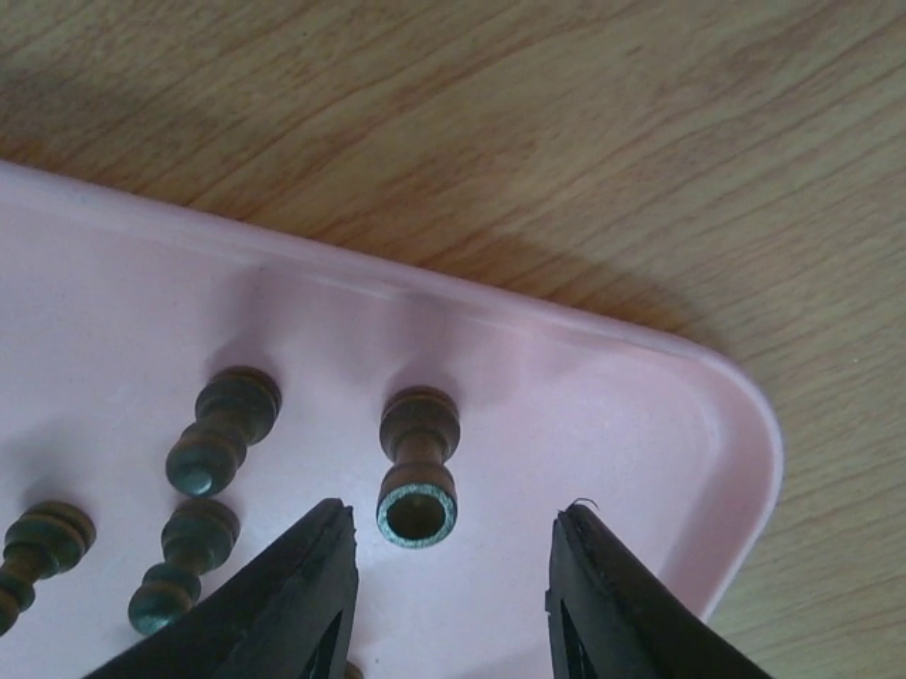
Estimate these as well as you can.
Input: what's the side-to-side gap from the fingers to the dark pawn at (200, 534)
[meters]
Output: 0.06 left
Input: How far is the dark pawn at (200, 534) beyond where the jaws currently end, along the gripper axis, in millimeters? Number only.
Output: 16
